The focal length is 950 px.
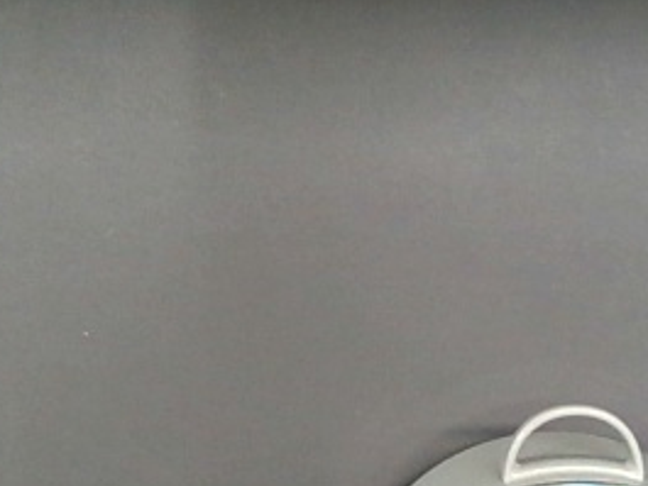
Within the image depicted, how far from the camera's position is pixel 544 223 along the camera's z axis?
0.589 m

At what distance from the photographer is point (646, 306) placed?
0.584m

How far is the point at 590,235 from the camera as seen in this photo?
58.7 cm

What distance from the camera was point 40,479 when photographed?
60.9cm

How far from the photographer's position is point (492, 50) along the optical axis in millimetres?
592

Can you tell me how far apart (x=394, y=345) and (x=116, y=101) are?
0.229 meters

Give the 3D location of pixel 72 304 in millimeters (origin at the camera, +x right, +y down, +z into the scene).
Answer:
(-160, 40, 608)

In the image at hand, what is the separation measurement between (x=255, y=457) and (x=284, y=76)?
0.239m

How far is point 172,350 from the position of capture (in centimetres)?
60.4

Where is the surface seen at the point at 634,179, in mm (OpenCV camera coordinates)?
(191, -38, 586)

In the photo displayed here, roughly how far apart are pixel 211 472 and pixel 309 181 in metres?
0.196

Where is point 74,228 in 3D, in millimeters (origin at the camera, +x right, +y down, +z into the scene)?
(-156, -8, 609)

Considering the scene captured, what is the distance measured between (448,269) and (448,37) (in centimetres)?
14.0

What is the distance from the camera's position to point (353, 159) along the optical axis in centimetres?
59.7

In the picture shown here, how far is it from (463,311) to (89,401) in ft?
0.808

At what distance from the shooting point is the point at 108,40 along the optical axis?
1.996 ft

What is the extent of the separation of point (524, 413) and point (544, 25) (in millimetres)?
238

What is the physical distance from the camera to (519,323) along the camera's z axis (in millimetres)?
589
